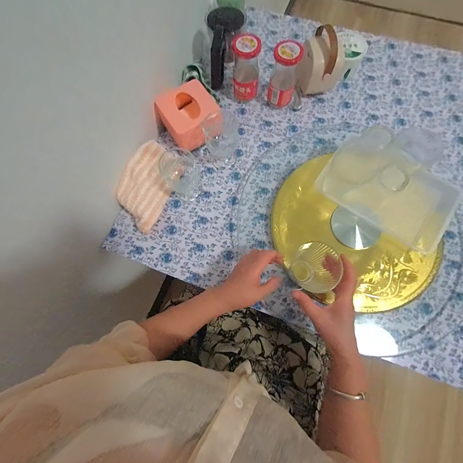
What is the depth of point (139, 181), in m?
0.446
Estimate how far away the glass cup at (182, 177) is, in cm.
45.5
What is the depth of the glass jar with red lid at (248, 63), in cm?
50.1
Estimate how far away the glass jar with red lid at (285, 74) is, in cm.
49.3
